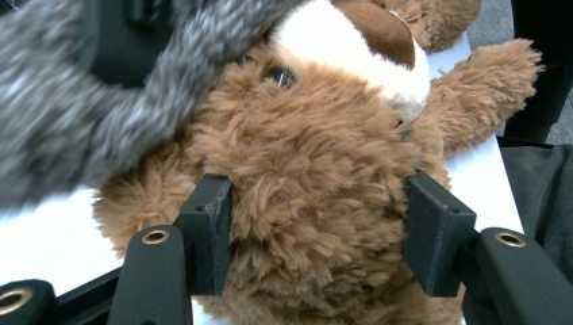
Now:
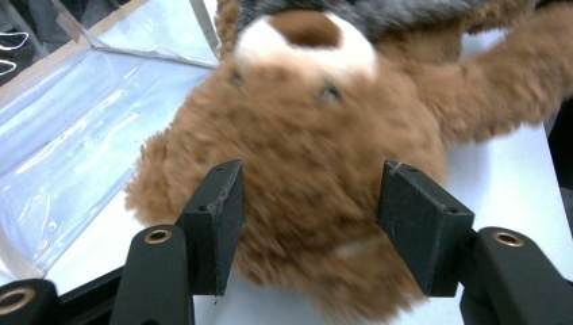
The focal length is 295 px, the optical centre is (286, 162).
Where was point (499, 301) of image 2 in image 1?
on the gripper
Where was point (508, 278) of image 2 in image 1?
on the gripper
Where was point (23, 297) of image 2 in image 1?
on the gripper
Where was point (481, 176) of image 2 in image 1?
hidden
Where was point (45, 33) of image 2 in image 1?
out of view
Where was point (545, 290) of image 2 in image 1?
on the gripper
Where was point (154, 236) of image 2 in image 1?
on the gripper
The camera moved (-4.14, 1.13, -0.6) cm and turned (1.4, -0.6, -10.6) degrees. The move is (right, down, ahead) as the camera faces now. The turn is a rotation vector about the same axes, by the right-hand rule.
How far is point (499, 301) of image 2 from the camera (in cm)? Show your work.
In image 1: it moves with the camera, so can't triangulate
Depth by eye ≈ 5.2 cm
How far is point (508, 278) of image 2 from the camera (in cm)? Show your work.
In image 1: it moves with the camera, so can't triangulate
Depth by eye ≈ 5.3 cm
